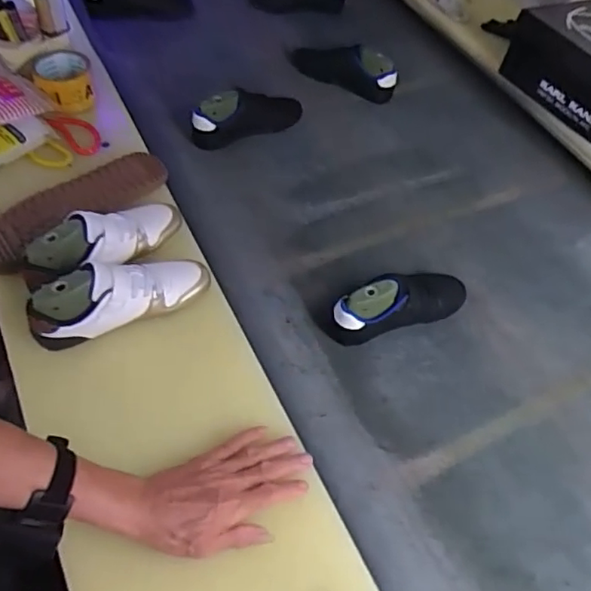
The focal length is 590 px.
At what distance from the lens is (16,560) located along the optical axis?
62.2cm

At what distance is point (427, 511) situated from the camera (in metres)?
0.69

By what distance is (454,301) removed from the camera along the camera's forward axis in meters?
0.87

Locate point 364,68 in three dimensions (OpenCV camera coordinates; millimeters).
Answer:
(134, -442, 1143)

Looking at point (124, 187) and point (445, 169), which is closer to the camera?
point (124, 187)

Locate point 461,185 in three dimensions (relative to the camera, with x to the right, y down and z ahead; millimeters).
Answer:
(303, -200, 1068)

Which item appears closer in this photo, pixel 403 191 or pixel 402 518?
pixel 402 518

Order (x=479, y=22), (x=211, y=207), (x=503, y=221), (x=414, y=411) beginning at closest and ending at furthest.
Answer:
(x=414, y=411), (x=211, y=207), (x=503, y=221), (x=479, y=22)

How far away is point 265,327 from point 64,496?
362mm

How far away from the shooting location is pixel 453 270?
2.969 feet

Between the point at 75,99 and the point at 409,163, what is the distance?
578 mm

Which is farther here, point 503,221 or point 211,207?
point 503,221

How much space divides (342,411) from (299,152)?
494mm

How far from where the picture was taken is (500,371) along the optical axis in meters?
0.82

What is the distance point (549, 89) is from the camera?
1131 mm

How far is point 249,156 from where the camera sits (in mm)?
993

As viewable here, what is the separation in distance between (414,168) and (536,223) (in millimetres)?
233

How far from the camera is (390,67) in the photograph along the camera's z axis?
1.12 metres

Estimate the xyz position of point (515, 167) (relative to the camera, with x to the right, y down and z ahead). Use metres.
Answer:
(0.420, -0.243, 1.117)

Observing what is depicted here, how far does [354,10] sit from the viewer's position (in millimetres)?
1333

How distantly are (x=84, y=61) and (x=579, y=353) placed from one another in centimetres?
87.5

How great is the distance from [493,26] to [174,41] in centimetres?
69.5

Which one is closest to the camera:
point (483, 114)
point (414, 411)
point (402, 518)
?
point (402, 518)
